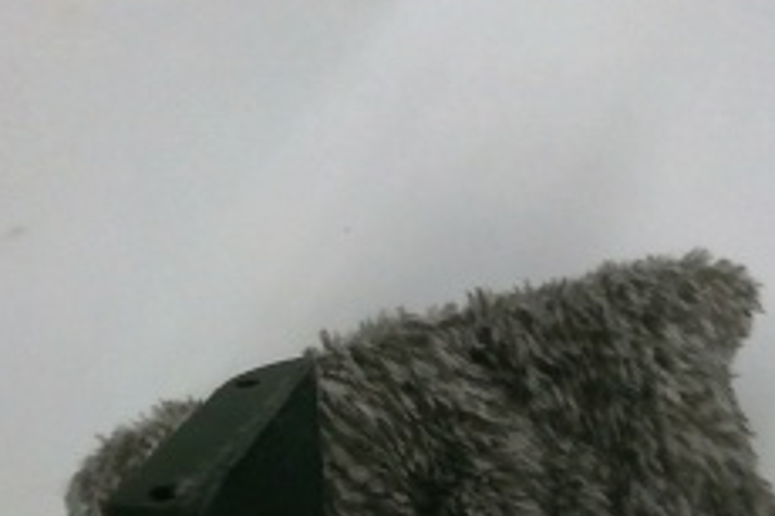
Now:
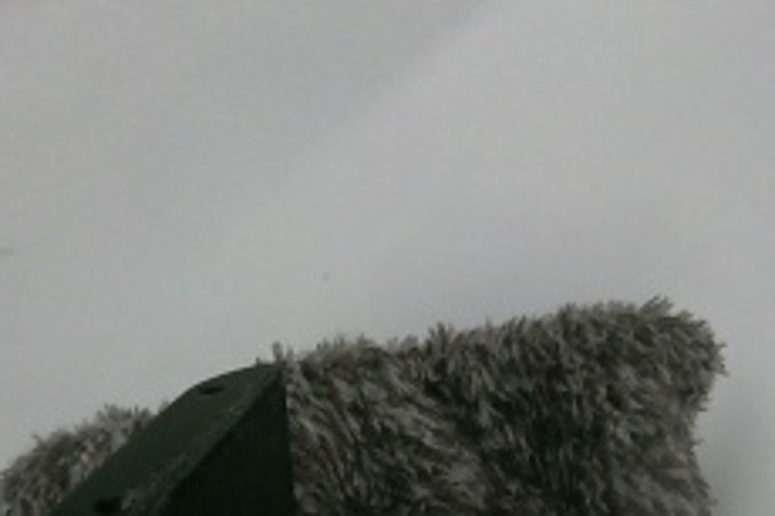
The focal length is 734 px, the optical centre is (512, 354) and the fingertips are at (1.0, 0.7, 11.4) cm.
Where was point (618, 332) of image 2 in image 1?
[660, 291]
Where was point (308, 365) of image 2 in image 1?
[357, 350]
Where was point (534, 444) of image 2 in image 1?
[582, 403]
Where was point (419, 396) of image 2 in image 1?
[467, 366]
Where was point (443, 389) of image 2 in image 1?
[489, 356]
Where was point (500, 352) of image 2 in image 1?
[543, 316]
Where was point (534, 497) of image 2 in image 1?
[586, 454]
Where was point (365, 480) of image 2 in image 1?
[425, 455]
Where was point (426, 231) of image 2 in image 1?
[443, 172]
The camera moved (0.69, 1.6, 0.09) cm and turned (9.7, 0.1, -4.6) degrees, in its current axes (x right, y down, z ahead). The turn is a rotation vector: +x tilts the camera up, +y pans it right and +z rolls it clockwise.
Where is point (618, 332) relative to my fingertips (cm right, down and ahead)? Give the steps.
In image 1: (660, 291)
Lens distortion: small
With the camera's turn undone = (660, 291) rotated by (-9.7, -0.1, 4.6) degrees = (658, 427)
Shift in y = 427 - 332 = 95 px
Pixels from centre = 427 - 354 = 73 px
Depth = (focal length · move down - pixels from centre · move ahead) / shift = (734 · 1.6 - 73 · 0.09) / 95 = (1174.4 - 6.57) / 95 = 1167.83 / 95 = 12.3 cm
Right of the camera = (x - centre x) · depth / focal length = (618 - 512) · 12.3 / 734 = 1.8 cm
Down from the camera = (y - centre y) · depth / focal length = (332 - 354) · 12.3 / 734 = -0.4 cm
Offset = (right, down, depth) - fingertips = (1.8, -0.4, 12.3) - (1.0, 0.7, 11.4) = (0.8, -1.1, 0.9) cm
Between the fingers? maybe
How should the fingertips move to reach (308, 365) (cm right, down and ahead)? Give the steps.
In image 1: (357, 350)
Lens distortion: small
With the camera's turn undone = (357, 350) rotated by (-9.7, -0.1, 4.6) degrees = (350, 462)
Shift in y = 462 - 365 = 97 px
Pixels from centre = 462 - 354 = 108 px
Depth = (focal length · move down - pixels from centre · move ahead) / shift = (734 · 1.6 - 108 · 0.09) / 97 = (1174.4 - 9.72) / 97 = 1164.68 / 97 = 12.0 cm
Right of the camera = (x - centre x) · depth / focal length = (308 - 512) · 12.0 / 734 = -3.3 cm
Down from the camera = (y - centre y) · depth / focal length = (365 - 354) · 12.0 / 734 = 0.2 cm
Offset = (right, down, depth) - fingertips = (-3.3, 0.2, 12.0) - (1.0, 0.7, 11.4) = (-4.3, -0.5, 0.6) cm
Between the fingers? maybe
